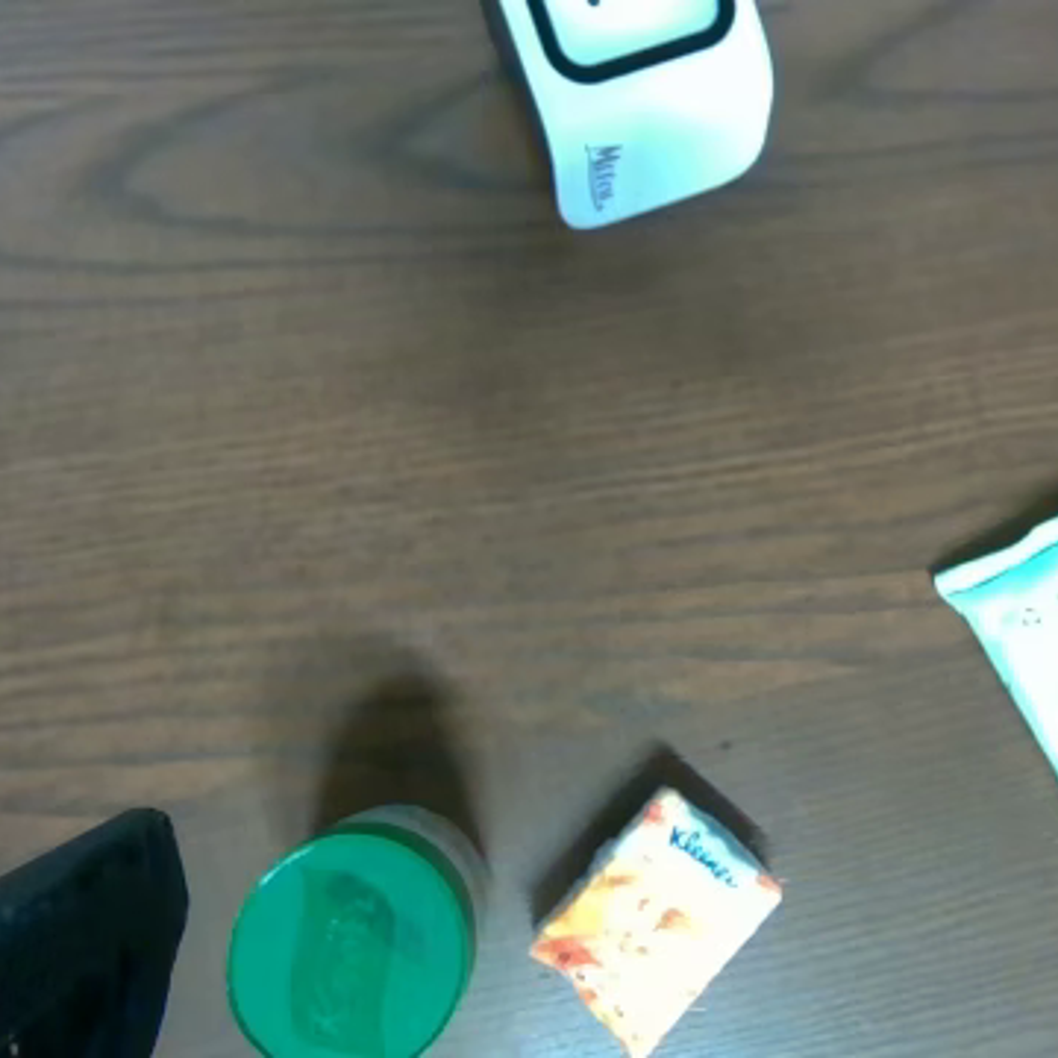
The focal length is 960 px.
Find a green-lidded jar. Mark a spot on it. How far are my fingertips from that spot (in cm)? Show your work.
Where the fingertips would meet: pixel (618, 867), depth ≈ 9.5 cm
Green-lidded jar: pixel (362, 912), depth ≈ 25.9 cm
Ahead = object depth - fingertip depth = 25.9 - 9.5 = 16.4 cm
Right of the fingertips ≈ -7.1 cm
Down from the fingertips ≈ 7.0 cm
Straight-line distance = sqrt(ahead^2 + right^2 + down^2) = sqrt(16.4^2 + (-7.1)^2 + 7.0^2) = 19.2 cm
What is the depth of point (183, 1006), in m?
0.33
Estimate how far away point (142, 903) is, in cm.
9.3
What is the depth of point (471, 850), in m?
0.33
